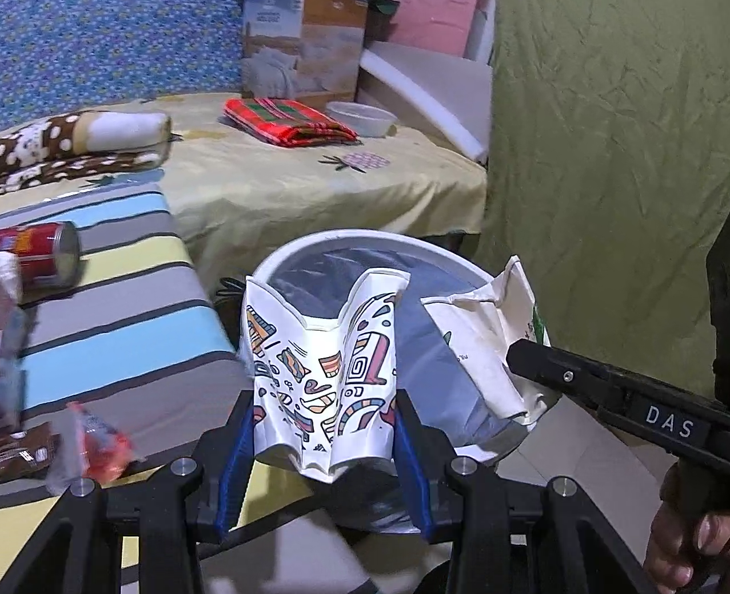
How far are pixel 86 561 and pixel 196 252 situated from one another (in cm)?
53.9

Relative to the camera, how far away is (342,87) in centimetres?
115.6

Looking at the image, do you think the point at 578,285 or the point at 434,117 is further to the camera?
the point at 434,117

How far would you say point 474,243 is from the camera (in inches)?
40.49

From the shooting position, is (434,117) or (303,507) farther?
(434,117)

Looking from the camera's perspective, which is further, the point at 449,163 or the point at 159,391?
the point at 449,163

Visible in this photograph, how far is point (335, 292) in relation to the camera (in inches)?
13.94

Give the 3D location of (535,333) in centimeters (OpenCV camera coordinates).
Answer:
(9.2, 1.9, 17.2)

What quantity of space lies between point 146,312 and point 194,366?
0.061m

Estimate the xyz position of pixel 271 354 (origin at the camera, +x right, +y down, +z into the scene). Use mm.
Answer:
(-33, 20, 121)

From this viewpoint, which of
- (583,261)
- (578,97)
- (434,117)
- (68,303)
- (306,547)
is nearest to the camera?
(306,547)

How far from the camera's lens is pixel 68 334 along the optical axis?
170 millimetres

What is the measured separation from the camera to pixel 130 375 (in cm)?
16.6

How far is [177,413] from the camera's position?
6.28 inches

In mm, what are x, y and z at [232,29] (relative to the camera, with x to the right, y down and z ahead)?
(-496, -1097, 1048)

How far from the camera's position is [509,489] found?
0.236ft

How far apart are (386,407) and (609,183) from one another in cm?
96.4

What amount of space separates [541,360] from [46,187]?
77.3 centimetres

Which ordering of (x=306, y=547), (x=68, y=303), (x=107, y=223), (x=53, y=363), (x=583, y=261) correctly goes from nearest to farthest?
(x=306, y=547), (x=53, y=363), (x=68, y=303), (x=107, y=223), (x=583, y=261)

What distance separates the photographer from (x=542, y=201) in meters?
0.866

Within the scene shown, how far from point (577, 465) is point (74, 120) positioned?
1.461 m

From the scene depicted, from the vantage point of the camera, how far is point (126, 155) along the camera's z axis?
533 millimetres

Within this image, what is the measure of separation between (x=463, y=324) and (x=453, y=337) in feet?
0.034
